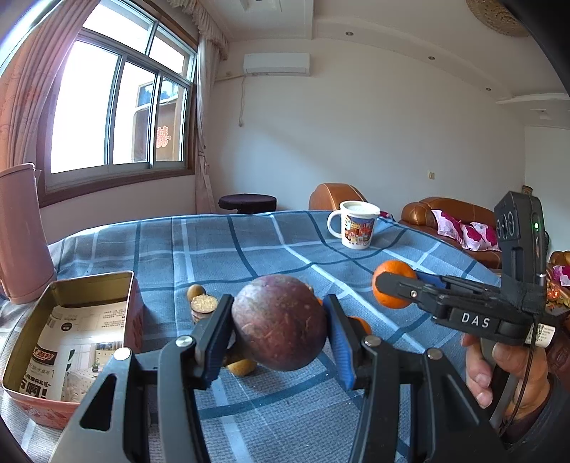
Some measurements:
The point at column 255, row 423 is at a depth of 5 in.
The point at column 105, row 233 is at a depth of 14 in.
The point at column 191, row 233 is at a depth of 17 in.
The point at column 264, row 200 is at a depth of 85 in.
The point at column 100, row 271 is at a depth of 12 in.
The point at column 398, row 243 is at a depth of 19 in.
